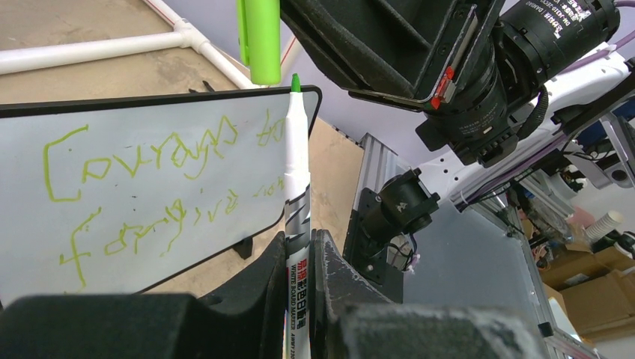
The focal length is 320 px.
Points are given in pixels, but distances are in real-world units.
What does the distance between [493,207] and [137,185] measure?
3.214ft

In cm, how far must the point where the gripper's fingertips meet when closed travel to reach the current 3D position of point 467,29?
12.2

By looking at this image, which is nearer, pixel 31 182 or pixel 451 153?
pixel 31 182

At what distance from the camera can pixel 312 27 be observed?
0.12 metres

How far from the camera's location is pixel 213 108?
25.5 cm

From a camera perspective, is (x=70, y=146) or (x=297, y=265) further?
(x=70, y=146)

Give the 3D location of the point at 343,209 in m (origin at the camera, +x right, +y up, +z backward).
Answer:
(0.038, -0.051, -0.597)

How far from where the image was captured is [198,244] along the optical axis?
0.35 m

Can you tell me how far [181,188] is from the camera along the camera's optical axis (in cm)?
28.0

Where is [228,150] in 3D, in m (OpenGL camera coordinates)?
(-0.087, 0.029, -0.294)

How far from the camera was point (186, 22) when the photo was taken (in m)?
0.62

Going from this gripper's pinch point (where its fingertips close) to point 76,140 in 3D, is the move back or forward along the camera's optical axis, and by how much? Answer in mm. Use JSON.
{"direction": "forward", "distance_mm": 44}

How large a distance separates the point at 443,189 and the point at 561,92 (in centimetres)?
19.2

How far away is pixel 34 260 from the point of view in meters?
0.22

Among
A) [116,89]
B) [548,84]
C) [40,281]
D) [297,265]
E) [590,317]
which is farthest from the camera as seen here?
[590,317]

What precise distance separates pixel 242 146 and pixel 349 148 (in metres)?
0.45

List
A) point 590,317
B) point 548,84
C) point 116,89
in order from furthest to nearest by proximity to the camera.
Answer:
point 590,317 → point 116,89 → point 548,84

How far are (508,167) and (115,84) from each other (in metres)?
0.80

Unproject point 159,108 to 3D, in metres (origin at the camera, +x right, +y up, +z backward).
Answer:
(-0.113, 0.051, -0.220)

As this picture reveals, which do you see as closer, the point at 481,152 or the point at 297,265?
the point at 297,265

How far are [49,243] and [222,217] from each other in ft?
0.51

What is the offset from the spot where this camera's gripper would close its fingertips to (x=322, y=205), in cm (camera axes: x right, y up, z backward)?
(0.8, -1.7, -42.5)

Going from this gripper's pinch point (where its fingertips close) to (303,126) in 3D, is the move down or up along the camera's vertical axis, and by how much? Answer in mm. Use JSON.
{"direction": "up", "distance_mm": 44}

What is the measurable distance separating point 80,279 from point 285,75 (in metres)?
0.60

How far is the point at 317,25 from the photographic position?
120 millimetres

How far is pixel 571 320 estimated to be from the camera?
2035 mm

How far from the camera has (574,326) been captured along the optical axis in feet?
6.57
